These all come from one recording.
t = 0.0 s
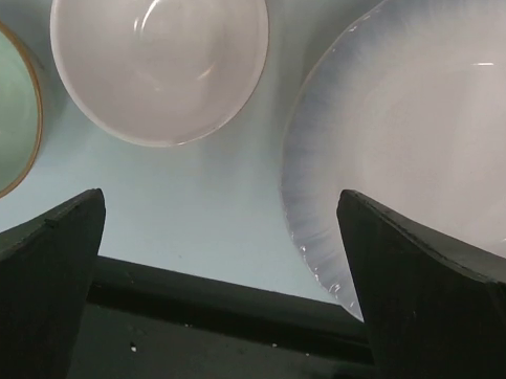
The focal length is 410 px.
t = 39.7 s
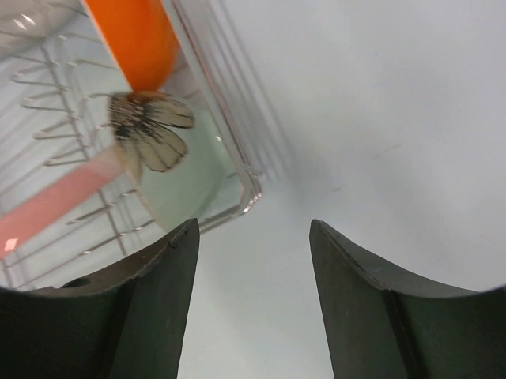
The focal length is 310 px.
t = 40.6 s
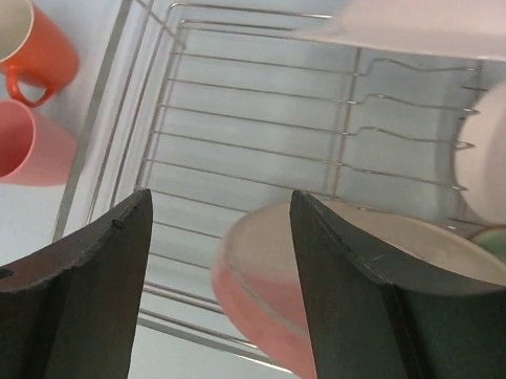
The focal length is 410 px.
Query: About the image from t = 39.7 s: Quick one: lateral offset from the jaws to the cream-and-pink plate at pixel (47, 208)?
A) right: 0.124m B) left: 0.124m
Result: B)
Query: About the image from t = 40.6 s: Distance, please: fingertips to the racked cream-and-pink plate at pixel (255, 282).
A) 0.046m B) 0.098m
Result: B)
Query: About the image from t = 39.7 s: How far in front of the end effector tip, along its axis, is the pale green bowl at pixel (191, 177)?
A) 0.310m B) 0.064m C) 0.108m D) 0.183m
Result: B)
